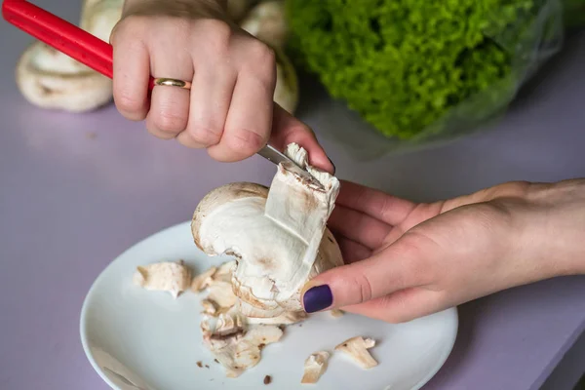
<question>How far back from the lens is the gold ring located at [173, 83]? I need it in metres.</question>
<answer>0.541</answer>
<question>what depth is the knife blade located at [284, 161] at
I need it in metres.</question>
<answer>0.568</answer>
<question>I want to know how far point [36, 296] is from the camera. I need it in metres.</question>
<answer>0.634</answer>
